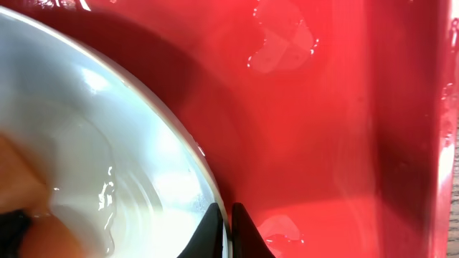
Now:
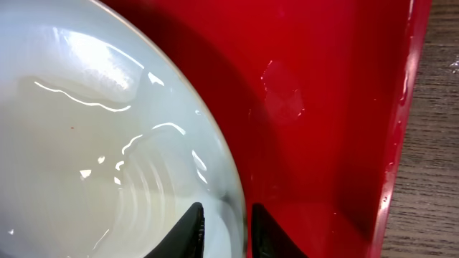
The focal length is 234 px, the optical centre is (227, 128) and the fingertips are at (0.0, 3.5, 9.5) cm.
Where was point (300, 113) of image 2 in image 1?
[312, 51]
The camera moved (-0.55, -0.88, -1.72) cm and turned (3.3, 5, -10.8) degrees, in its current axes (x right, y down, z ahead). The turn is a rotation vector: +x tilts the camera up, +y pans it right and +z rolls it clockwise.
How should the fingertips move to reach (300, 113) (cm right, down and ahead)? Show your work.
Match in image 1: (312, 51)
Lens distortion: small
With the camera's turn undone = (312, 51) rotated by (-3.3, -5, 10.8) degrees = (300, 82)
Parallax in y = 82 - 113 = -31 px
Pixels from centre = 82 - 128 = -46 px
Depth = (focal length × move down - pixels from centre × move ahead) / parallax = (234 × (-0.88) - (-46) × (-1.72)) / (-31) = (-205.92 - 79.12) / (-31) = -285.04 / (-31) = 9.2 cm
Right of the camera = (x - centre x) × depth / focal length = (300 - 227) × 9.2 / 234 = 2.9 cm
Down from the camera = (y - centre y) × depth / focal length = (113 - 128) × 9.2 / 234 = -0.6 cm
Offset = (right, down, depth) - fingertips = (2.9, -0.6, 9.2) - (0.0, 3.5, 9.5) = (2.9, -4.1, -0.3) cm
Is that point where the fingertips would close? no
